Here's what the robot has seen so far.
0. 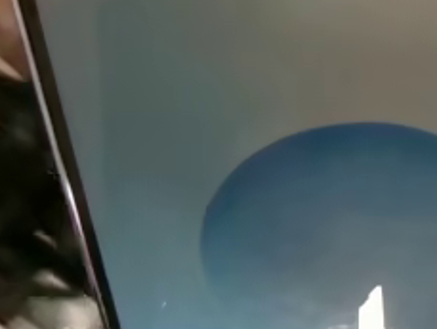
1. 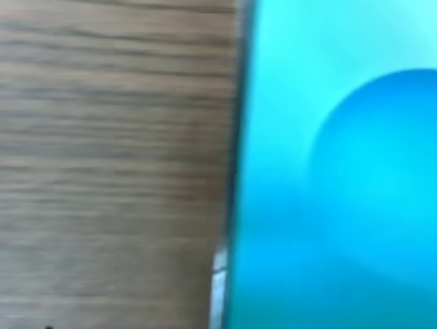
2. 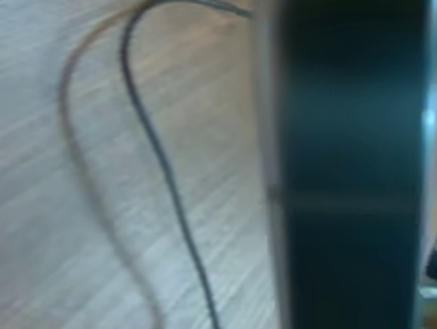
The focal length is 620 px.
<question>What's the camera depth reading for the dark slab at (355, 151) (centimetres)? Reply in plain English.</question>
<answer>4.3 cm or so.</answer>
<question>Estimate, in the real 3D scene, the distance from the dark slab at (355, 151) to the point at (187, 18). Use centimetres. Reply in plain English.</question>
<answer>Looks like 34.1 cm.</answer>
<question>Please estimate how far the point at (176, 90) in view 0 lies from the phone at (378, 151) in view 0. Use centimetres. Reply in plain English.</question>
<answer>~2.2 cm</answer>
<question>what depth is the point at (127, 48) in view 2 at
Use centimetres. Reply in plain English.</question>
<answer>Its depth is about 33.4 cm.</answer>
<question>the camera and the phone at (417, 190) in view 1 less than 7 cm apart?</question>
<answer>No.</answer>
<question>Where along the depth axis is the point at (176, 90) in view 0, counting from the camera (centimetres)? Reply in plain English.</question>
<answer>Depth: 6.8 cm.</answer>
